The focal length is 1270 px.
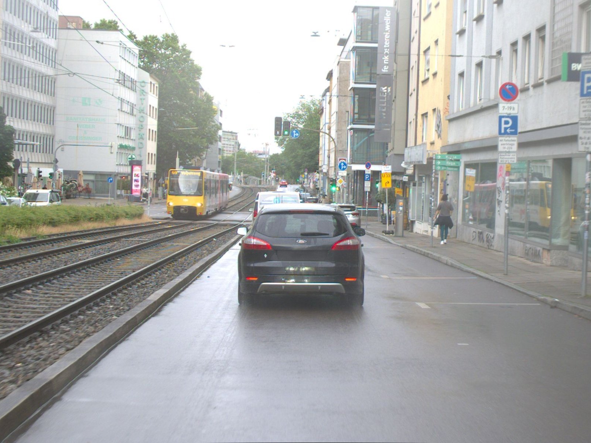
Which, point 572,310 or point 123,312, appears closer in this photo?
point 123,312

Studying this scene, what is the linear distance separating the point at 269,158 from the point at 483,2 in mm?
28530

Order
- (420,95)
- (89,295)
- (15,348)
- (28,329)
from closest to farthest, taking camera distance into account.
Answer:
(15,348)
(28,329)
(89,295)
(420,95)

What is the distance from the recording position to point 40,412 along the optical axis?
29.1 feet

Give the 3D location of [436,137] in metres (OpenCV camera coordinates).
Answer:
(6.56, -3.85, 58.67)

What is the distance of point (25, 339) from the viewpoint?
1321 cm

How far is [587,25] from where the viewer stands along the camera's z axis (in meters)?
26.4

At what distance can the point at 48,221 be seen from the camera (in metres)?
44.3

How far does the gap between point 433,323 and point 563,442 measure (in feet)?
24.5

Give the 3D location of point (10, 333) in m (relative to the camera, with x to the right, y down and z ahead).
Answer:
(-3.31, 1.29, 14.71)

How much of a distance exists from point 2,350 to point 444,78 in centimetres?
4458

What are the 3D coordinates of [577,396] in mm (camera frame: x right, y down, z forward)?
(2201, 1356, 9871)

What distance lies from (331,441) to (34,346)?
551 cm

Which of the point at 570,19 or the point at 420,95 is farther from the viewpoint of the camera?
the point at 420,95

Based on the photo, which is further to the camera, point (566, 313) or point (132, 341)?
point (566, 313)

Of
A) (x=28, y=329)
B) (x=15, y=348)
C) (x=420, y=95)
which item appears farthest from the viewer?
(x=420, y=95)

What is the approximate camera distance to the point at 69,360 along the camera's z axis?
1127 centimetres

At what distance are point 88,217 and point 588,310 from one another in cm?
3823

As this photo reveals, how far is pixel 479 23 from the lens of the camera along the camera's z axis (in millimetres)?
44971

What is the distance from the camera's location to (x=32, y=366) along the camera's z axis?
11.1 metres

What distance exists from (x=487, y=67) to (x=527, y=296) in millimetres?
23329

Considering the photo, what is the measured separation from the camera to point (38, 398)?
8798 millimetres

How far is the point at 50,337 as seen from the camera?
13860mm
